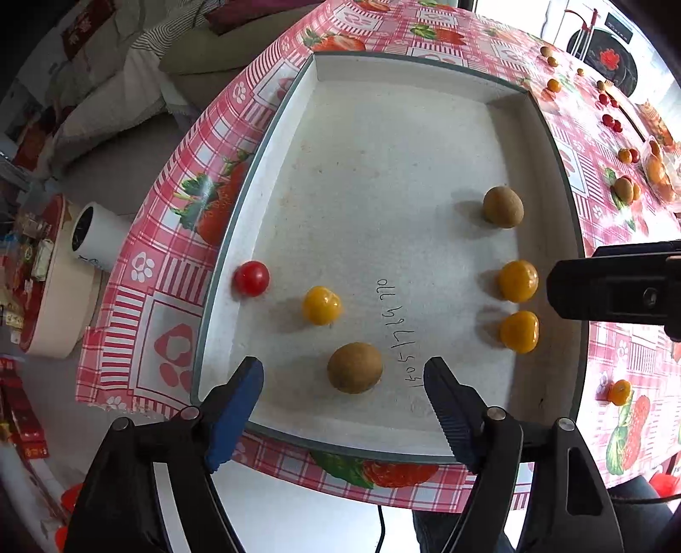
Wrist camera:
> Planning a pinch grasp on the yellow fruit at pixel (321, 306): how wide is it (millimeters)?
20 mm
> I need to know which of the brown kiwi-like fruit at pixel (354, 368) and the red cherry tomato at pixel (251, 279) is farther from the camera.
the red cherry tomato
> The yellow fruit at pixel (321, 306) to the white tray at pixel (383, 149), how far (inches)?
4.9 in
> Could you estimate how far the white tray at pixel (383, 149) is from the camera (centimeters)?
17.0 cm
